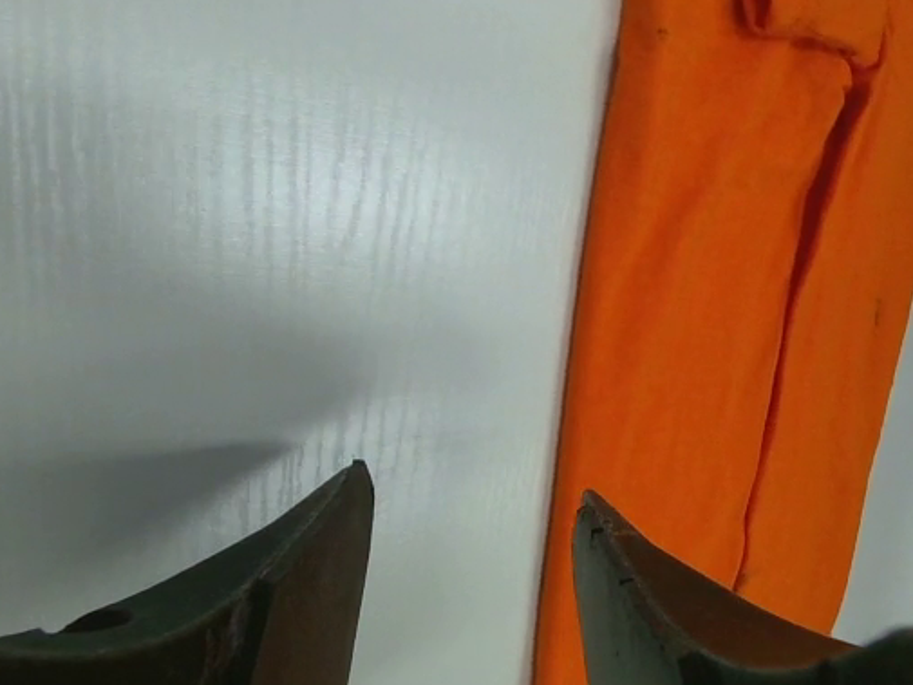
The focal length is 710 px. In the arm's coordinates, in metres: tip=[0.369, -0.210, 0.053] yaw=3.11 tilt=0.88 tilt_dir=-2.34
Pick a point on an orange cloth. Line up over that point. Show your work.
Orange cloth: at (781, 109)
Going straight down, the gripper lands at: (381, 464)
Gap right in the image ≈ 0.147 m
Gap up in the image ≈ 0.093 m
Image right, in the arm's axes = (cos(yaw), sin(yaw)) = (cos(3.11), sin(3.11)) = (-1.000, 0.032)
Image up, in the arm's axes = (-sin(yaw), cos(yaw)) = (-0.032, -1.000)
Move = gap right · image right + gap up · image up = 0.147 · (-1.000, 0.032) + 0.093 · (-0.032, -1.000) = (-0.150, -0.088) m
Target = tip + move = (0.369, -0.210) + (-0.150, -0.088) = (0.219, -0.298) m
Length of the move = √((-0.150)² + (-0.088)²) = 0.174 m
Lined up to begin with (within 0.02 m)? 0.174 ≥ 0.02, so no
